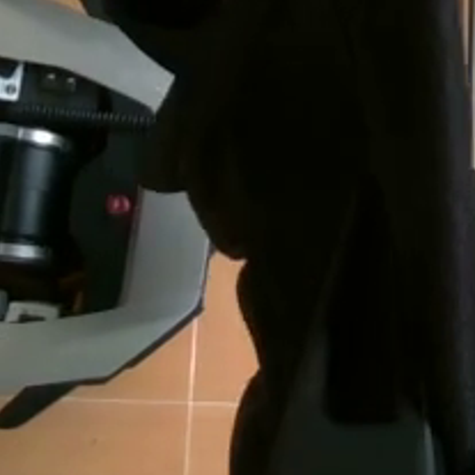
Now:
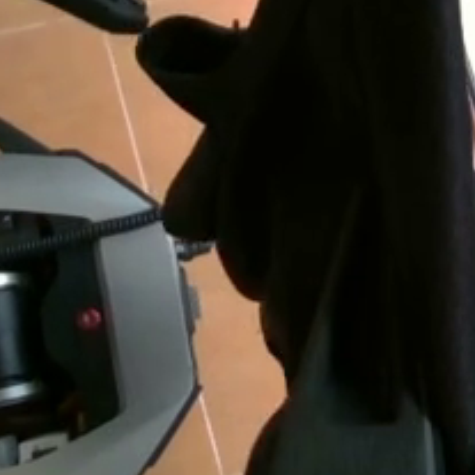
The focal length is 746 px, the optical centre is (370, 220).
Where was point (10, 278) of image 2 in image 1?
[54, 140]
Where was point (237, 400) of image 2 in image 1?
[229, 332]
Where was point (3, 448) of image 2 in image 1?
out of view
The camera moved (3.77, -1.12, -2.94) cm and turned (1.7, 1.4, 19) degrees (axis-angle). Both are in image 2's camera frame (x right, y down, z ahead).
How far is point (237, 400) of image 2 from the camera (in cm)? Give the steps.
In image 1: (229, 332)
Lens distortion: small
Without the rotation = (229, 332) rotated by (-1.7, -1.4, -19) degrees = (258, 398)
Parallax in x = 258 - 237 = 21 px
Pixels from centre = 258 - 370 = -112 px
Depth = (focal length · move right - pixels from centre · move ahead) / parallax = (746 · 3.77 - (-112) · (-2.94)) / 21 = (2812.42 - 329.28) / 21 = 2483.14 / 21 = 118.2 cm
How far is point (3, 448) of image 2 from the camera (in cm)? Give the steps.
In image 1: out of view, so can't triangulate
Estimated depth ≈ 97.3 cm
